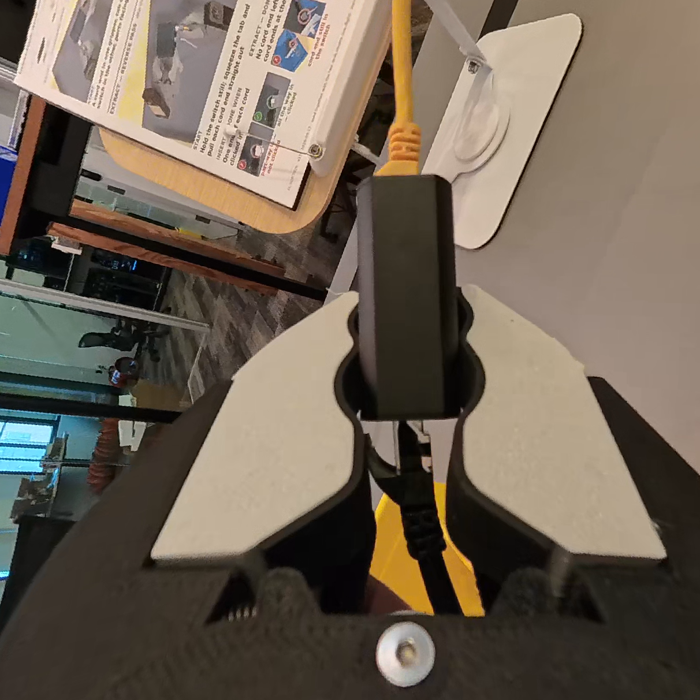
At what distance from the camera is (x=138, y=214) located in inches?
173.93

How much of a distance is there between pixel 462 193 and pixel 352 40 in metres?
0.19

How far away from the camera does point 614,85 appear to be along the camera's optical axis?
1.103 feet

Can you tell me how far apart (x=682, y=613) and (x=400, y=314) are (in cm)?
6.3

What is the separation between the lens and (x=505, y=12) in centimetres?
47.3

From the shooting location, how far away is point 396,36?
0.13 meters

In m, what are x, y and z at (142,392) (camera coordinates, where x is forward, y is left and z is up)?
(4.145, 1.662, -0.333)

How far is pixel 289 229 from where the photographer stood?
403 mm

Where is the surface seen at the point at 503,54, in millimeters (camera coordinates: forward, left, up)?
(456, -163, 311)

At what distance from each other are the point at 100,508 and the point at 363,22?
1.226 feet

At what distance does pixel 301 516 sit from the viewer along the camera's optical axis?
0.227 ft

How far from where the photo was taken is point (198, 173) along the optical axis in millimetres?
422

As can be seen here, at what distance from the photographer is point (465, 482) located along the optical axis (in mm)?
71

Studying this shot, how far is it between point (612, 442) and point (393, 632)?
0.156 ft

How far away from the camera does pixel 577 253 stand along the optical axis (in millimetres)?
339

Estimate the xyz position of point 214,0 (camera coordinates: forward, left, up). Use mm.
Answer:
(392, 108, 291)
